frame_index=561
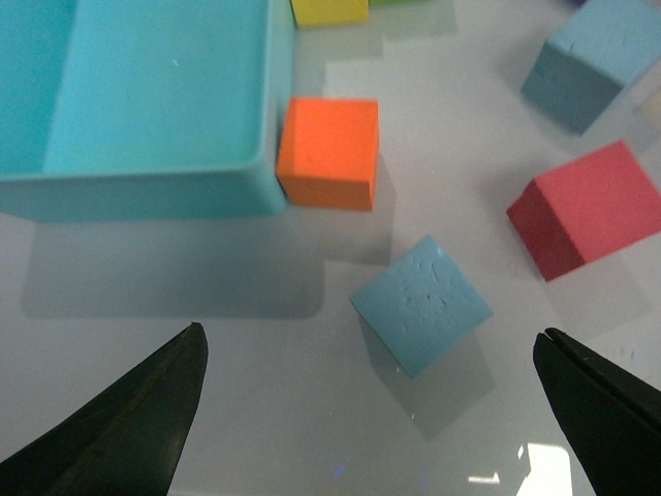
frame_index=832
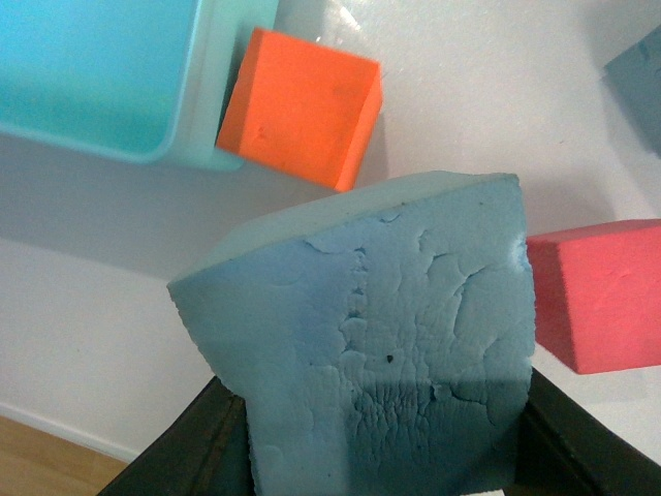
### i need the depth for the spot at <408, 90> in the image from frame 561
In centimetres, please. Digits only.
34.6

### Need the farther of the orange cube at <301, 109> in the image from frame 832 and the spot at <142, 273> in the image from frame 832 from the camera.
spot at <142, 273> in the image from frame 832

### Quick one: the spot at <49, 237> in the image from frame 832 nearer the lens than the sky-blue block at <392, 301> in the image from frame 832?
No

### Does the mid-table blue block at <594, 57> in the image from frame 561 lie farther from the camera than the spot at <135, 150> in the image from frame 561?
No

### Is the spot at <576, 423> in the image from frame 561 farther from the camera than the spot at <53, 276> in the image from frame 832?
No

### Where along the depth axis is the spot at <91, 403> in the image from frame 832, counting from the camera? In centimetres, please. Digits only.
28.1

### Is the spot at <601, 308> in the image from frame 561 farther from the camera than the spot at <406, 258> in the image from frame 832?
Yes

